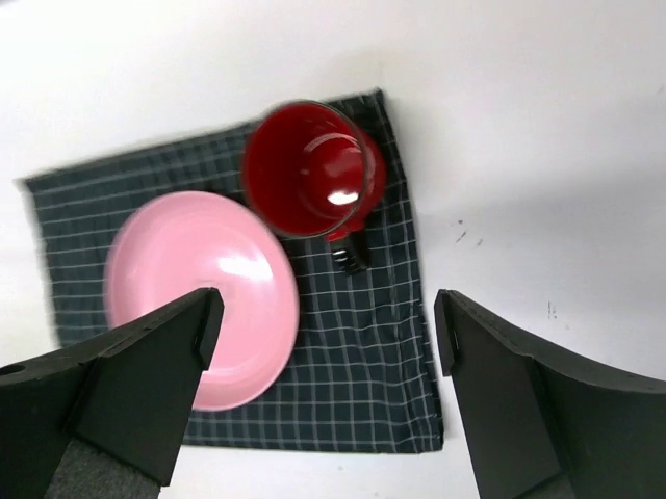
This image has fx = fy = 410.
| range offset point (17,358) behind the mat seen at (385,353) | 14.1 cm |
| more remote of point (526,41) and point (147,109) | point (147,109) |
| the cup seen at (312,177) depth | 33.7 cm |
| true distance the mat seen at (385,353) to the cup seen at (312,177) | 15.7 cm |
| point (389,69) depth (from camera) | 32.0 cm |
